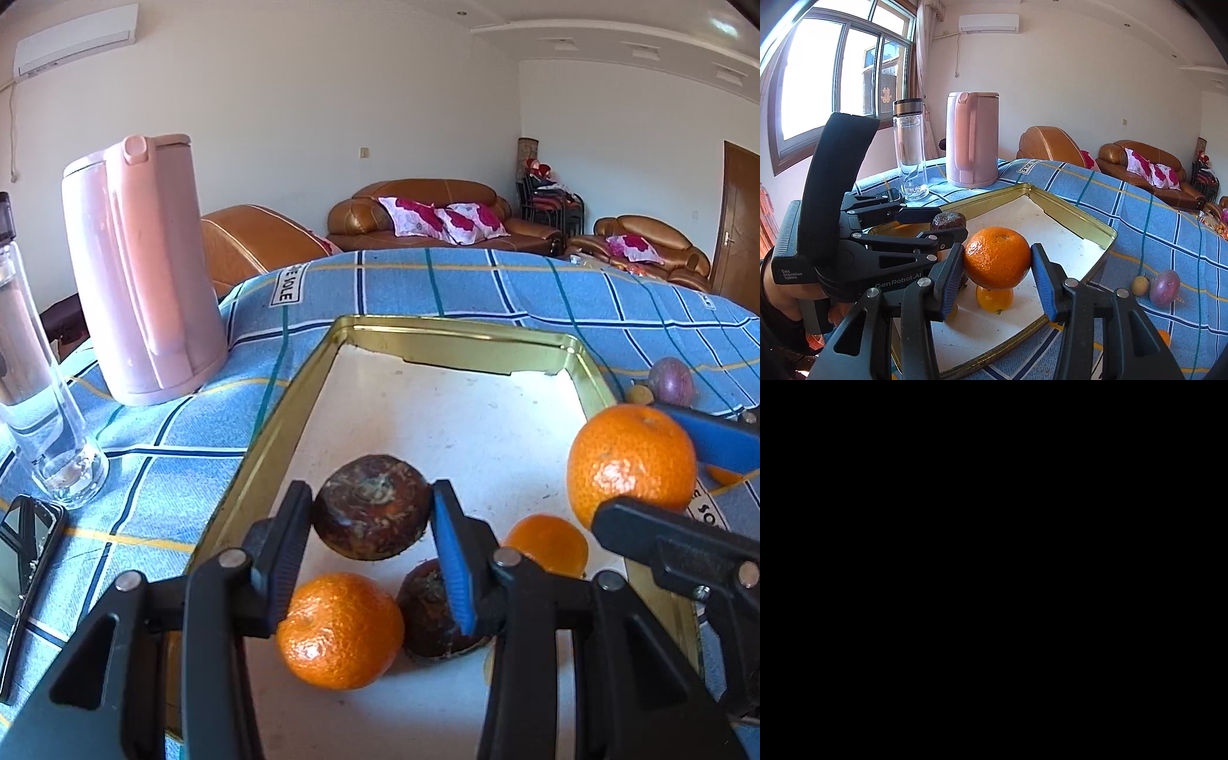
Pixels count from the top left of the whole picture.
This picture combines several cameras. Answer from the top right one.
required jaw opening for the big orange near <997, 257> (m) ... 0.04
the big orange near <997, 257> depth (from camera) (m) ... 0.10
